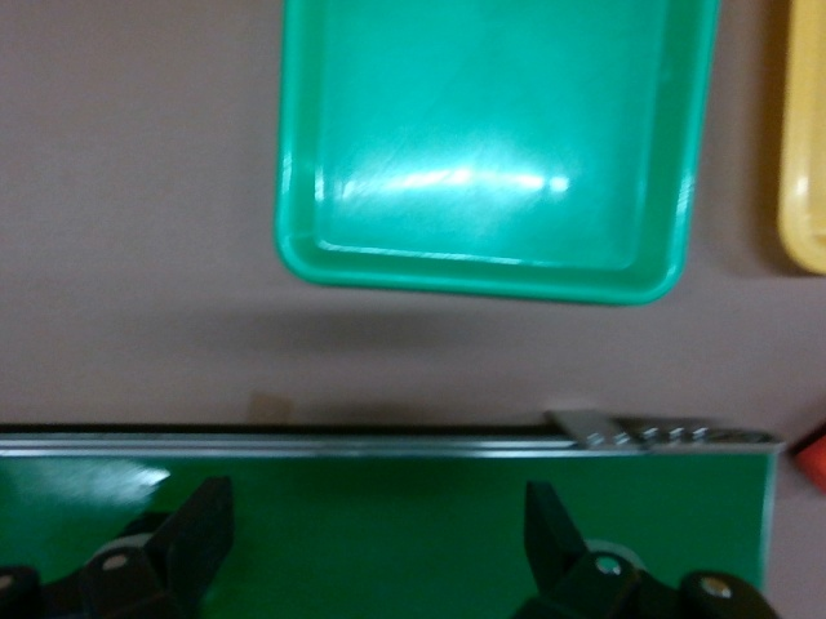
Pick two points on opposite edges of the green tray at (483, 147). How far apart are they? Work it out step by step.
Actual size ~ 25.0 cm
Edge pixels: (280, 135), (697, 153)
Size in pixels = sqrt((697 - 280)**2 + (153 - 135)**2) = 417 px
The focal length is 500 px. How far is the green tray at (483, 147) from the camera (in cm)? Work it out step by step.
Distance from the camera = focal length * actual size / size in pixels = 500 * 25.0 / 417 = 30.0 cm
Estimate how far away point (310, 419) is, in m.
0.341
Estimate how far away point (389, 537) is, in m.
0.279
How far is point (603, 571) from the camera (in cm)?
10.2
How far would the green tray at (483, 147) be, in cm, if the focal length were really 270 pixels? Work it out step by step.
Distance from the camera = focal length * actual size / size in pixels = 270 * 25.0 / 417 = 16.2 cm
